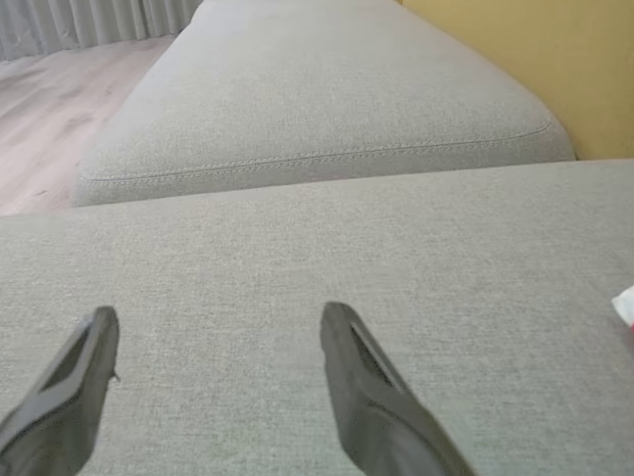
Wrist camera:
Input: Please compute the straight-line distance between the yellow backrest at x=630, y=5 and the spot at x=351, y=233. I need it in cm.
Output: about 38.9cm
Input: Please compute the straight-line distance between the spot at x=117, y=52 and the spot at x=118, y=405. I need it in cm.
Output: about 332.9cm
Input: Please compute the straight-line distance between the spot at x=168, y=0 and the spot at x=54, y=294. I need it in cm.
Output: about 352.9cm
Input: Please compute the straight-line distance between the spot at x=397, y=142 and the spot at x=134, y=222. I need it in cm.
Output: about 29.6cm
Input: What depth would a depth sensor at the camera report for the yellow backrest at x=630, y=5, in cm?
Output: about 51.5cm
Input: Work out how far the spot at x=168, y=0 is from the camera's viewpoint. I need it in cm.
Output: about 329.0cm
